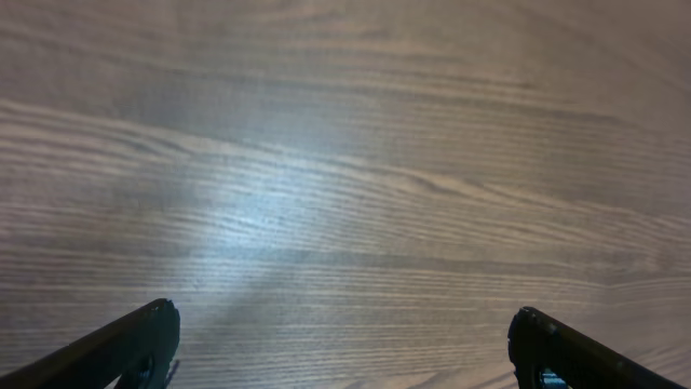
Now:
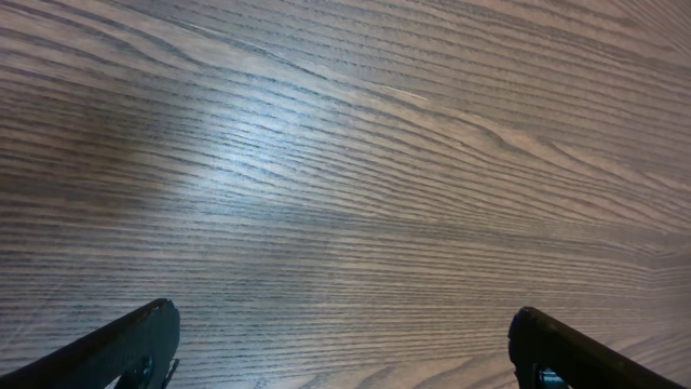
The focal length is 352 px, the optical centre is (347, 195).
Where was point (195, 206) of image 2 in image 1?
[190, 252]
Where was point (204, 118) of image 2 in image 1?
[194, 188]
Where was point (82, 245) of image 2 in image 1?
[109, 284]
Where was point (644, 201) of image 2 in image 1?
[581, 225]
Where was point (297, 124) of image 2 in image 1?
[263, 187]
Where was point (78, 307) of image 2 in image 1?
hidden
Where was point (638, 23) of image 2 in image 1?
[536, 85]
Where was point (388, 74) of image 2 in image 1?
[329, 145]
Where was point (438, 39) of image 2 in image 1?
[367, 116]
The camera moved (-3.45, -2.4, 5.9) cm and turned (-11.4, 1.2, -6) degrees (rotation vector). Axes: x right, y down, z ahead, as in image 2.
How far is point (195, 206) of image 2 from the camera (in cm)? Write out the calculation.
Same point in image 1: (190, 252)
Lens distortion: small
Without the rotation = (190, 252) rotated by (11.4, -1.2, 6) degrees = (181, 165)
Parallax in y = 165 − 206 = -41 px
Pixels from centre = 165 − 195 = -30 px
Depth = (focal length × move down − pixels from centre × move ahead) / parallax = (352 × (-2.4) − (-30) × 5.9) / (-41) = (-844.8 − (-177)) / (-41) = -667.8 / (-41) = 16.3 cm
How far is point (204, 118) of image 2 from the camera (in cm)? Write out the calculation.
Same point in image 1: (194, 188)
Lens distortion: small
Without the rotation = (194, 188) rotated by (11.4, -1.2, 6) degrees = (186, 99)
Parallax in y = 99 − 118 = -19 px
Pixels from centre = 99 − 195 = -96 px
Depth = (focal length × move down − pixels from centre × move ahead) / parallax = (352 × (-2.4) − (-96) × 5.9) / (-19) = (-844.8 − (-566.4)) / (-19) = -278.4 / (-19) = 14.7 cm
